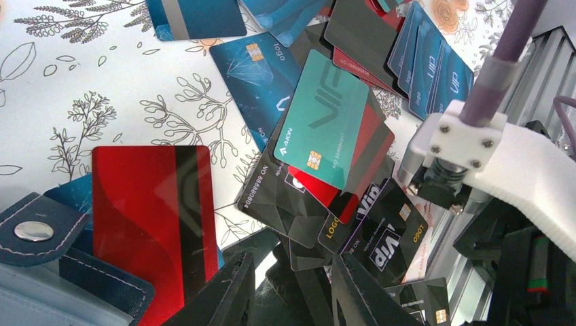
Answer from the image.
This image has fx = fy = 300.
Prompt: Is it more than 7 cm in a straight line from the gripper's fingertips to the teal VIP card near (x=322, y=130)?
A: No B: Yes
Response: B

Prompt: To bring the teal VIP card near (x=322, y=130) to the navy card holder near (x=41, y=272), is the motion to the right or to the left in the image?
A: left B: right
Response: A

Prompt: Which vertical direction in the frame gets the navy card holder near (x=41, y=272) over to the teal VIP card near (x=322, y=130)?
A: up B: down
Response: A

Prompt: which direction in depth does the navy card holder near (x=41, y=272) travel to get to the teal VIP card near (x=322, y=130): farther from the camera or closer to it?
A: farther B: closer
Response: A

